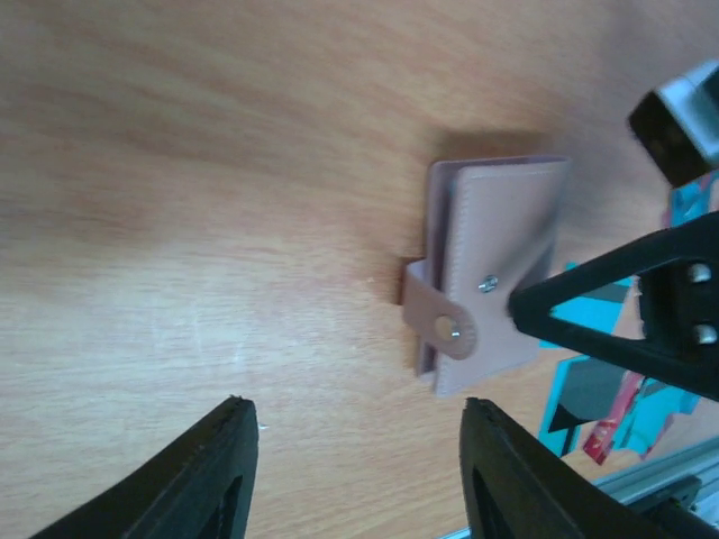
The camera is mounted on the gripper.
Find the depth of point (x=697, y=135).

17.6 centimetres

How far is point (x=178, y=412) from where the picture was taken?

15.2 centimetres

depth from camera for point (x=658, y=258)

15.5 centimetres

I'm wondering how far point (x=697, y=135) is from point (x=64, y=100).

22.2 centimetres

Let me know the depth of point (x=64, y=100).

11.0 centimetres

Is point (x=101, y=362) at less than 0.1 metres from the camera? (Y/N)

N

